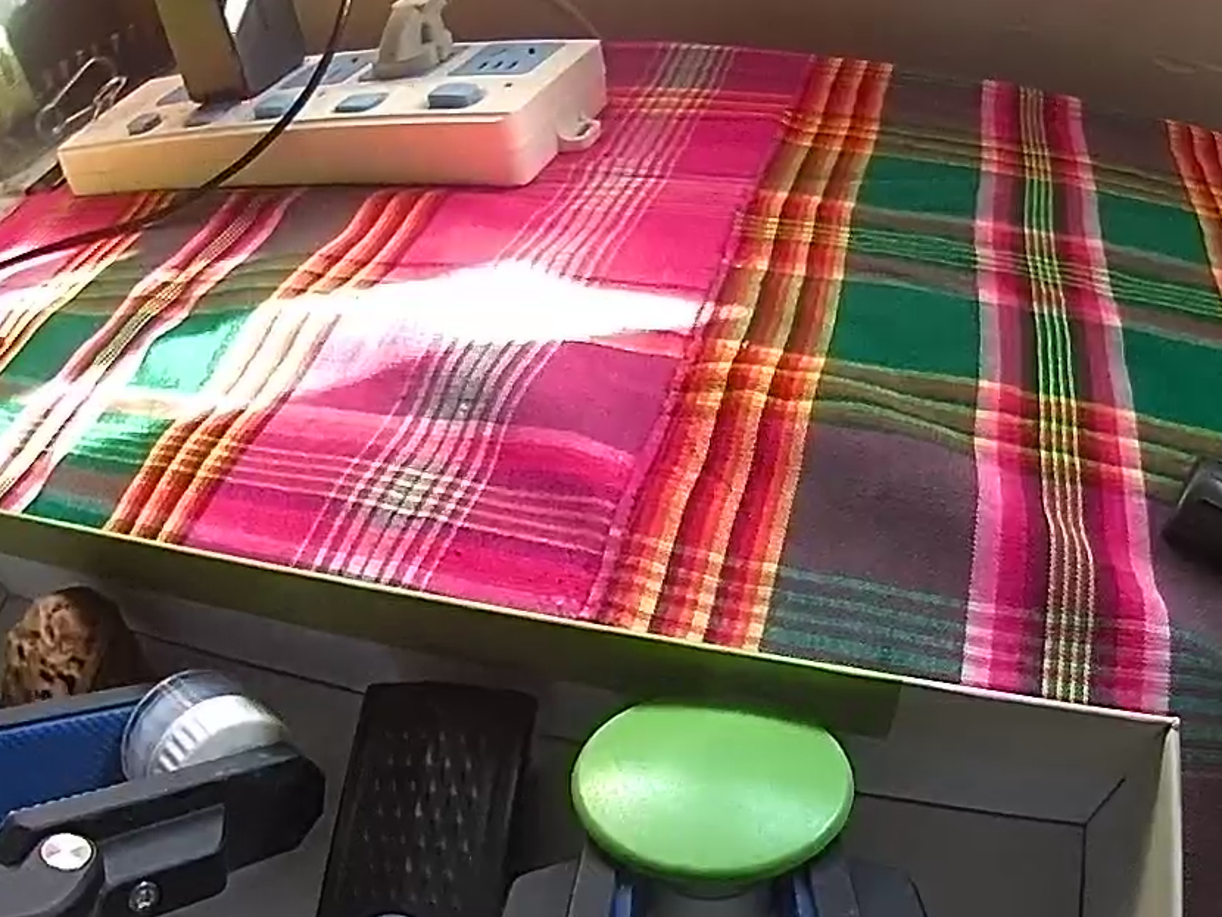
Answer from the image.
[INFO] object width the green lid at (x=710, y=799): 3.2cm.
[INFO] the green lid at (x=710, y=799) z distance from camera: 10.0cm.
